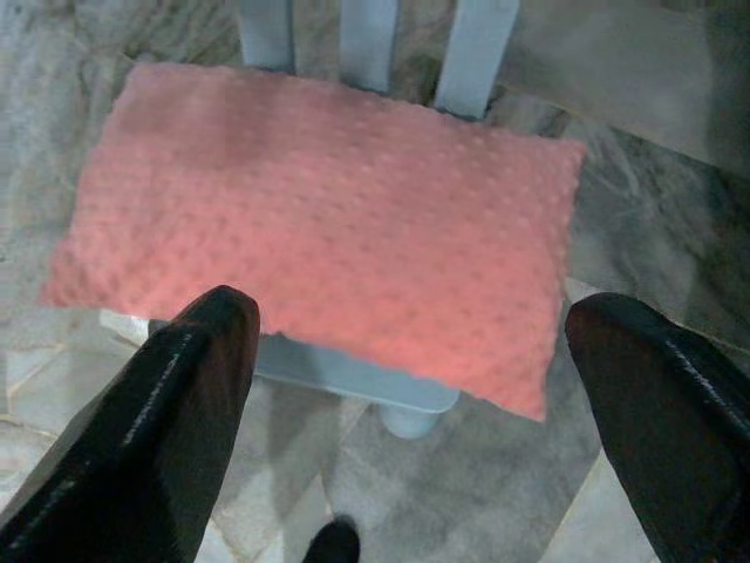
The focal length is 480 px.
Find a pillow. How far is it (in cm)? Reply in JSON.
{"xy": [391, 231], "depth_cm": 38.4}
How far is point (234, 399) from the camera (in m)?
0.090
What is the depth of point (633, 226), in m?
0.809
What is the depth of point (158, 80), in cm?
42.0
